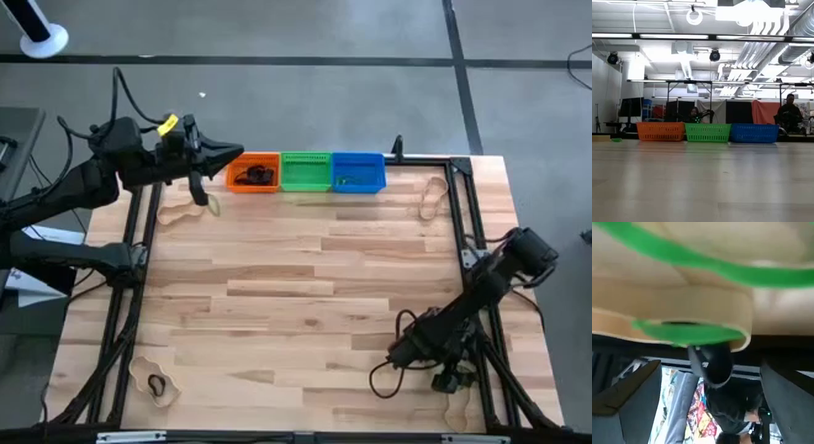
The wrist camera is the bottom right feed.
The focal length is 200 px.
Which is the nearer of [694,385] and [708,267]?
[708,267]

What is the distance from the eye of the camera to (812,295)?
71 mm

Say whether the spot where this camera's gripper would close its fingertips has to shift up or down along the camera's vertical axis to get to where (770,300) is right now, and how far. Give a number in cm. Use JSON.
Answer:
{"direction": "up", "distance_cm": 3.2}

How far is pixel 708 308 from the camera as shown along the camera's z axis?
0.078m

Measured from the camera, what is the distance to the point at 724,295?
77 millimetres

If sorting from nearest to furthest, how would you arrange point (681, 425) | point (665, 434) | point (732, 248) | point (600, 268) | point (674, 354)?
point (732, 248)
point (600, 268)
point (674, 354)
point (665, 434)
point (681, 425)

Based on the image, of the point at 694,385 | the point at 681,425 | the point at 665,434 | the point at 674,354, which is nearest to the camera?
the point at 674,354

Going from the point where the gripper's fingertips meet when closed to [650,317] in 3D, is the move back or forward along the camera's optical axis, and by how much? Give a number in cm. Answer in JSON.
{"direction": "back", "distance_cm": 2.5}

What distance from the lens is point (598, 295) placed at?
86 mm

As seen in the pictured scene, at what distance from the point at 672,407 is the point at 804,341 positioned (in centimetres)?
307.1

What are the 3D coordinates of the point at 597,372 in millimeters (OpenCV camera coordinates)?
(-95, 35, 177)

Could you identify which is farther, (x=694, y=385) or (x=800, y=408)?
(x=694, y=385)

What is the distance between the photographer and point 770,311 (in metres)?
0.089

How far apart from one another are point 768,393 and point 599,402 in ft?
0.240

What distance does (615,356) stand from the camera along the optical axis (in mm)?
174

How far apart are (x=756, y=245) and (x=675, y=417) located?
3211mm

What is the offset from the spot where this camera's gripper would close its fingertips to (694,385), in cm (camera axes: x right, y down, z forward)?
(-16.1, 87.9, 331.3)

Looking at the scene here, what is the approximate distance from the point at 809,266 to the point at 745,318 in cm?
3.0

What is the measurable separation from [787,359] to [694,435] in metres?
3.709

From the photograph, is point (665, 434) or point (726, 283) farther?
point (665, 434)

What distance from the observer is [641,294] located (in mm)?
85

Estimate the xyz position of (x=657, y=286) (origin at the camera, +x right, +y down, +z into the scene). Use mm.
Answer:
(-19, -19, 82)

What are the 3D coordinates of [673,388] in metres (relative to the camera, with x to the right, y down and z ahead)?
(-0.436, 0.826, 2.960)

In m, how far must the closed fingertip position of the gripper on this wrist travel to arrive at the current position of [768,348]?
0.036

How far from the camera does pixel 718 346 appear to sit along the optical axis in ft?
0.347

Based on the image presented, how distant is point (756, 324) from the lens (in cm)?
10.5
